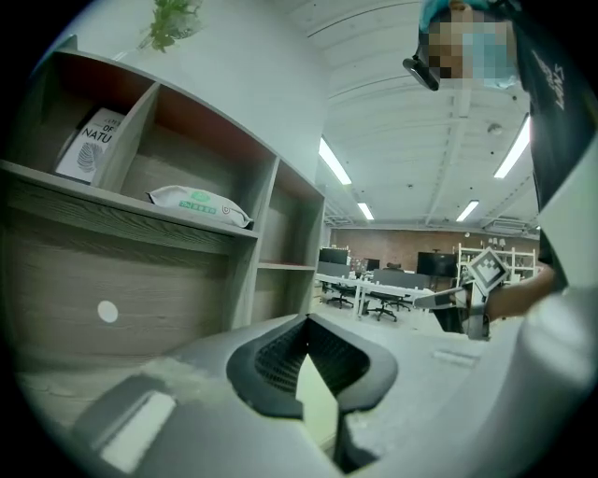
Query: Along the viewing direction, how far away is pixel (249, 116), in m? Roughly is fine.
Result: Estimated at 0.38 m.
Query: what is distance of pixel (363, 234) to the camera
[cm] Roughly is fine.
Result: 524 cm.
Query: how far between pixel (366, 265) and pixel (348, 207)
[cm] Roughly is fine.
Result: About 244 cm.
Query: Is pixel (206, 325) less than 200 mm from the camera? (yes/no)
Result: no
